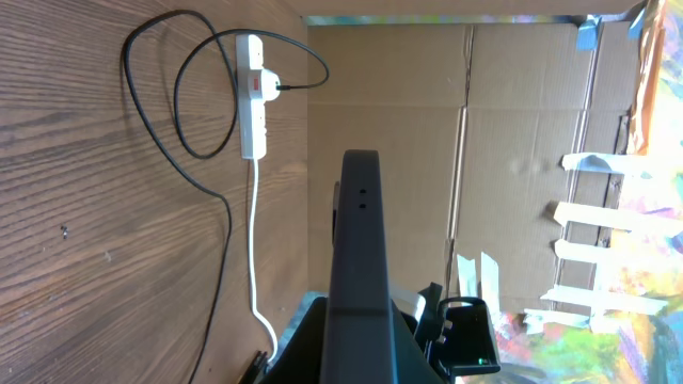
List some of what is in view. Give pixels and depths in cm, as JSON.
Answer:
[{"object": "phone", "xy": [358, 213], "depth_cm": 9.6}, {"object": "socket", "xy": [251, 96], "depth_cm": 56.9}]

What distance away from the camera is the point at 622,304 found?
1004mm

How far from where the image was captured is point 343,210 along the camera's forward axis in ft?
0.316

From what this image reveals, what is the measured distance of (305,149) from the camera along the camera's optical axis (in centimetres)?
100.8

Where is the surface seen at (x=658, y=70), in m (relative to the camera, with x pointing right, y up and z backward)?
(0.762, 0.294, -0.829)

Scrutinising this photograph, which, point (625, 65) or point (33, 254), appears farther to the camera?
point (625, 65)

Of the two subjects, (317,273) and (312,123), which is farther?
(317,273)

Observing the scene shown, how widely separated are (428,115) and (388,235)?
367 millimetres

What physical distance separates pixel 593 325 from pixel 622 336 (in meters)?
0.087

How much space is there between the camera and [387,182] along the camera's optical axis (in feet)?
3.331

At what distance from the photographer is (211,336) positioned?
53.5cm

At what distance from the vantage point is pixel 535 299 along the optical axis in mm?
1040

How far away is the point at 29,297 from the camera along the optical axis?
0.866ft

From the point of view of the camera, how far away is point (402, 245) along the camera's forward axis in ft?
3.454

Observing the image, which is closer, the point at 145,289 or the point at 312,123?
the point at 145,289

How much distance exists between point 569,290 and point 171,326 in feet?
3.507

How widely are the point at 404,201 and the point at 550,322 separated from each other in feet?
1.921

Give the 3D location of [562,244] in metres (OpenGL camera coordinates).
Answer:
(0.632, -0.150, -0.988)
